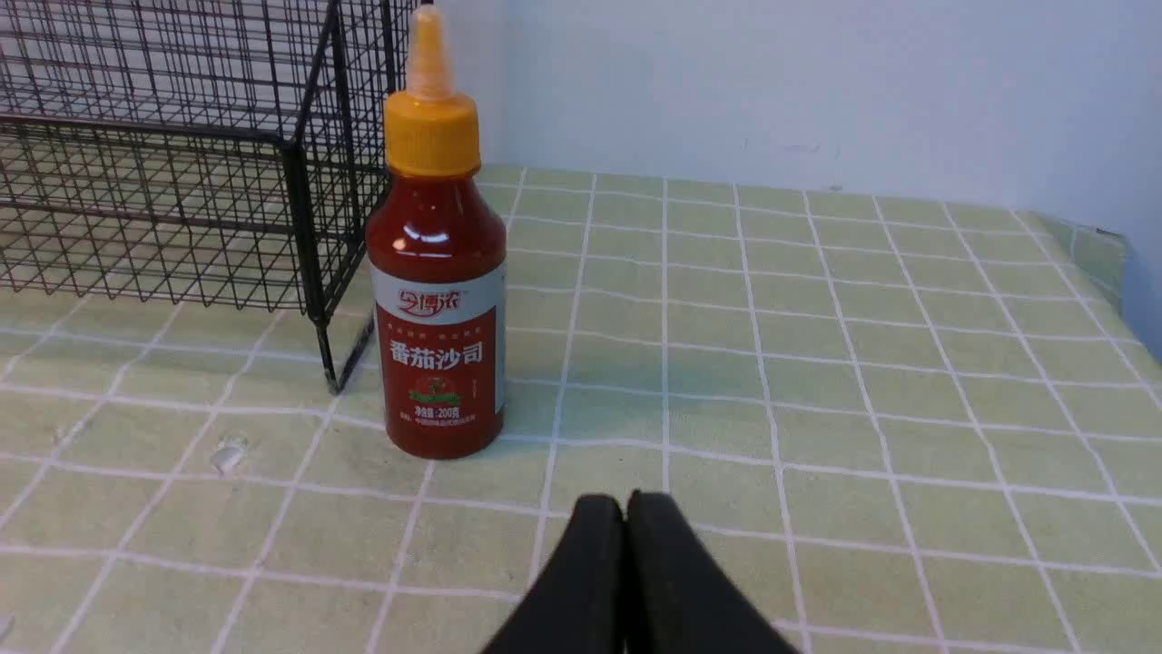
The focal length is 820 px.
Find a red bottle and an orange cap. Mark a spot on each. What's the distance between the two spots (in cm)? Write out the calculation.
Red bottle: pixel (433, 228), depth ~ 28.5 cm
Orange cap: pixel (429, 112), depth ~ 27.3 cm
Offset across the image ~ 3.7 cm
Depth offset = 28.5 - 27.3 = 1.2 cm
Distance = sqrt(offset across the image**2 + depth offset**2) = sqrt(3.7**2 + 1.2**2) = 3.9 cm
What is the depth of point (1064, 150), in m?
0.579
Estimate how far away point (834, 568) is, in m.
0.315
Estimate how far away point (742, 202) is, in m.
0.577
